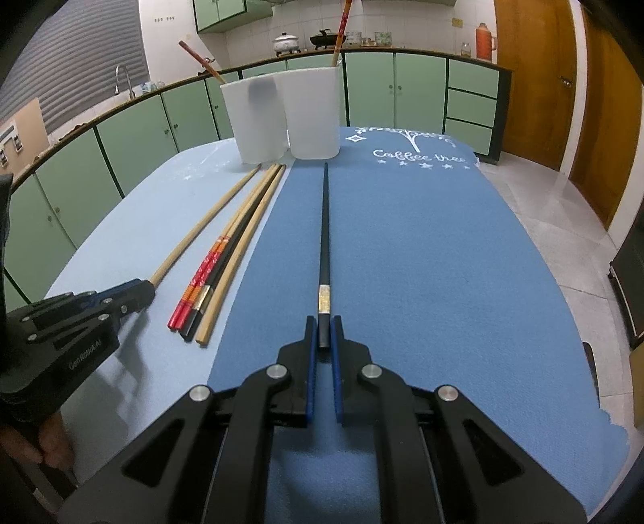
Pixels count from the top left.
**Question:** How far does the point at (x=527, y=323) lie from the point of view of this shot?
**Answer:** ~11.7 cm.

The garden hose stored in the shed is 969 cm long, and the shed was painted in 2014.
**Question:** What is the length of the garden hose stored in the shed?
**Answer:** 969 cm

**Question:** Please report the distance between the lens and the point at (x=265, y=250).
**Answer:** ~18.6 cm.

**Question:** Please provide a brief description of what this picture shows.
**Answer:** A wide-angle view shows black grippers over a table with a blue covering, chopsticks and two white cups, in a kitchen with green cabinets.

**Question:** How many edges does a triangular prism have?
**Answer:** Nine edges

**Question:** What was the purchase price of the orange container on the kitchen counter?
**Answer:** The photo cannot show its price.

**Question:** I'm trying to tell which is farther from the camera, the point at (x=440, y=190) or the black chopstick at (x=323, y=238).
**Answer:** The point at (x=440, y=190).

